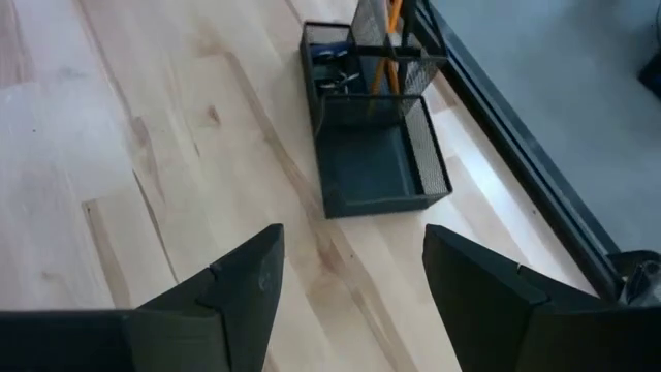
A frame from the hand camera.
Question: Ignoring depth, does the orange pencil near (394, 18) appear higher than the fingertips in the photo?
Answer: yes

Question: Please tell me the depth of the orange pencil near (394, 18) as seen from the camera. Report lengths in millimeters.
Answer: 312 mm

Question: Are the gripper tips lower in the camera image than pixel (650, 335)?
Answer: no

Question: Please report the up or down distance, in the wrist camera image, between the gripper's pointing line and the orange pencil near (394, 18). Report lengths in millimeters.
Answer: 93 mm up

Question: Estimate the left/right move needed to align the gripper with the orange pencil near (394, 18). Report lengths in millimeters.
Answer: 50 mm right

